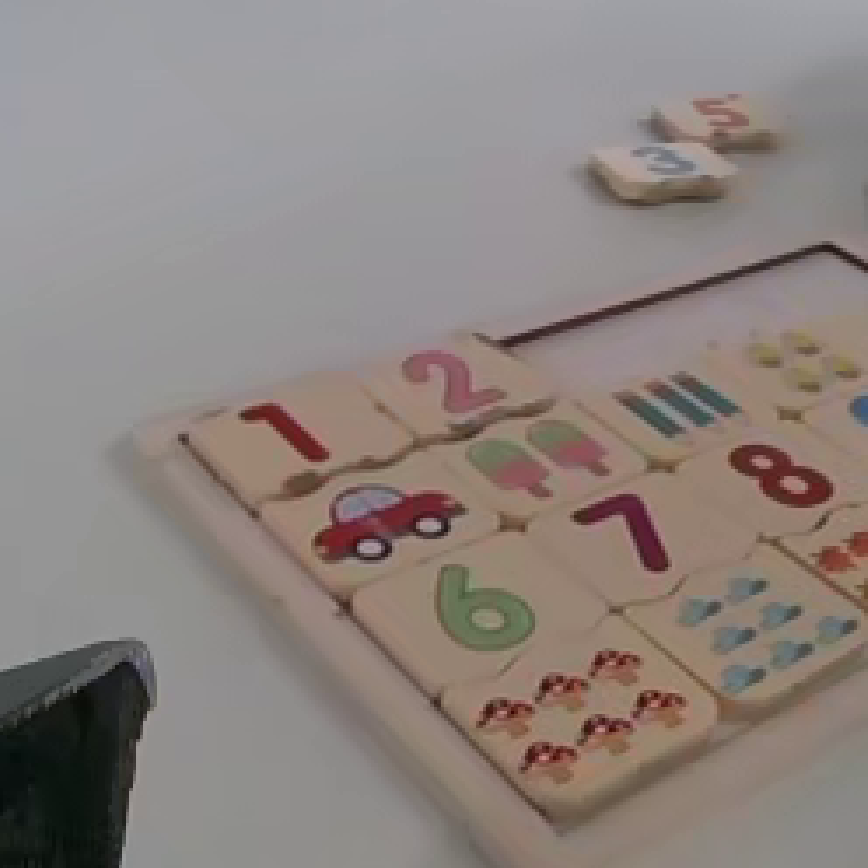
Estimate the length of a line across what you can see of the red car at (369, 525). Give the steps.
Real size ~ 2.1 cm
Edges: (327, 525), (449, 525)
Size in pixels = 449 - 327 = 122 px
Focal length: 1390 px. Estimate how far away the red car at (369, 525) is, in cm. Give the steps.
Depth = focal length * real size / size in pixels = 1390 * 2.1 / 122 = 23.9 cm
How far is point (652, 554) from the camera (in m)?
0.239
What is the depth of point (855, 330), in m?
0.312
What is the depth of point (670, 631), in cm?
22.4
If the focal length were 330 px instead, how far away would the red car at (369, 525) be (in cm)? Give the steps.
Depth = focal length * real size / size in pixels = 330 * 2.1 / 122 = 5.7 cm
